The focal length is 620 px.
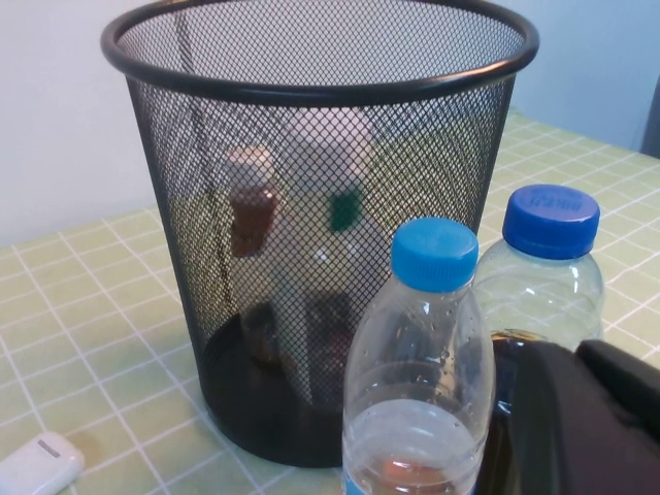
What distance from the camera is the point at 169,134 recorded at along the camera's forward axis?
0.309 metres

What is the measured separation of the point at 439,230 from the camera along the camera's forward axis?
23.6 cm

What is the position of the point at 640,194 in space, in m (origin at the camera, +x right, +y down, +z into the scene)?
(0.375, -0.074, 0.749)

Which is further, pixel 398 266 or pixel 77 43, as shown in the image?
pixel 77 43

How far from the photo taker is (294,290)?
0.337 m

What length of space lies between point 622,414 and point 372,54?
40.0cm

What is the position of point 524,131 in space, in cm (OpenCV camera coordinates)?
(29.1, -18.4, 92.1)

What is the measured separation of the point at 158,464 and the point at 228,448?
0.047 m

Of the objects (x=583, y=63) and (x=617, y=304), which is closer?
(x=617, y=304)

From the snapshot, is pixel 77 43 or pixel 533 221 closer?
pixel 533 221

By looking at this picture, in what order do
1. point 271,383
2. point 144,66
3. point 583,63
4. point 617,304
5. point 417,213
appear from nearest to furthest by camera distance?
point 144,66 < point 417,213 < point 271,383 < point 617,304 < point 583,63

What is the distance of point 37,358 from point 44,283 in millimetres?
115

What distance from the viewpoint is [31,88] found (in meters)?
0.616

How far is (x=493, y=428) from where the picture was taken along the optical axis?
32.5 cm

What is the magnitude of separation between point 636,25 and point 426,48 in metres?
0.769

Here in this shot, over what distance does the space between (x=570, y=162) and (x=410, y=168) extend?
0.605m

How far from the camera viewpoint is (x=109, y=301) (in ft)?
1.913

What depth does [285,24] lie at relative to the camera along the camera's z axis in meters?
0.447

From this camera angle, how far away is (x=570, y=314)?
0.980 feet

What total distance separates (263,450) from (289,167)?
8.60 inches

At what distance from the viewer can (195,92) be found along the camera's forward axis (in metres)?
0.265

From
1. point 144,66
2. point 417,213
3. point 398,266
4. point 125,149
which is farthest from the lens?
point 125,149

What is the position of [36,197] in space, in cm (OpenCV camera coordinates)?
(-31.0, -6.3, 67.2)
